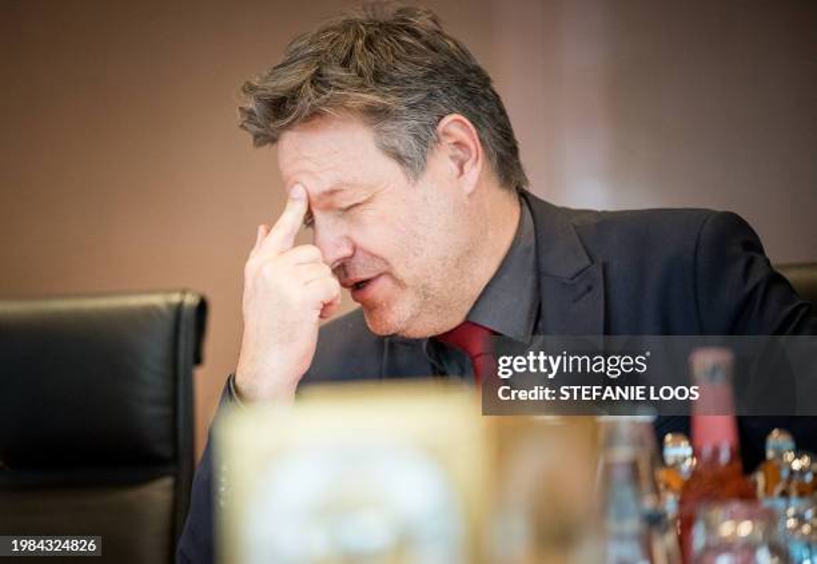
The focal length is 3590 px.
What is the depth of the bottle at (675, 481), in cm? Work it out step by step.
Edge pixels: (682, 434), (670, 519)
Actual size ≈ 5.6 cm
Apparent size = sqrt((682 - 670)^2 + (519 - 434)^2) = 86 px
Distance = focal length * actual size / apparent size = 3590 * 5.6 / 86 = 233.8 cm
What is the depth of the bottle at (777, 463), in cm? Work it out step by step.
Edge pixels: (785, 430), (764, 497)
Actual size ≈ 4.6 cm
Apparent size = sqrt((785 - 764)^2 + (497 - 430)^2) = 70 px
Distance = focal length * actual size / apparent size = 3590 * 4.6 / 70 = 235.9 cm
